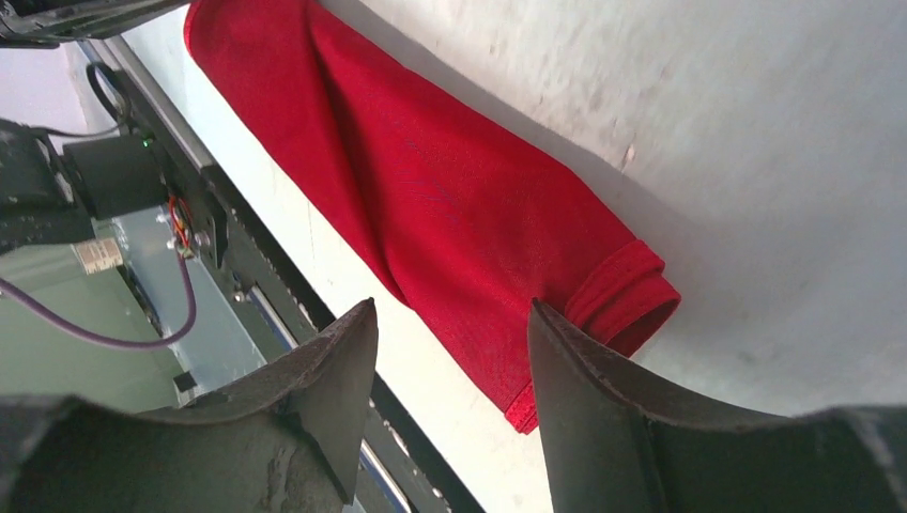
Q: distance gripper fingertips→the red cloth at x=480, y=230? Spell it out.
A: twenty-seven millimetres
